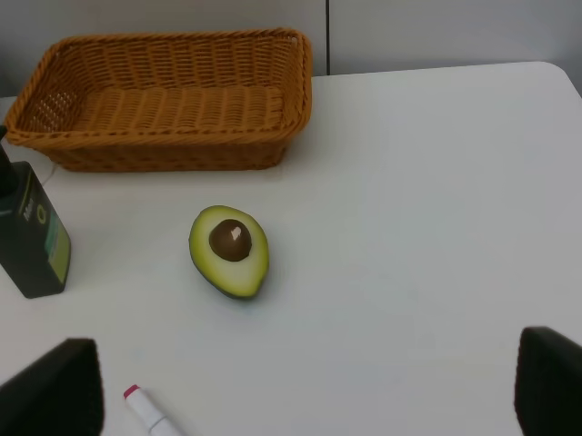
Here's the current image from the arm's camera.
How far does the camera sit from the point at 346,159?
About 0.572 metres from the camera.

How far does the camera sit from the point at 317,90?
About 0.664 metres from the camera.

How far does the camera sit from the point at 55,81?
About 0.618 metres from the camera.

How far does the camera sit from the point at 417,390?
About 0.394 metres from the camera.

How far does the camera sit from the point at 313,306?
About 0.448 metres from the camera.

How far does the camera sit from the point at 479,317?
About 0.431 metres from the camera.

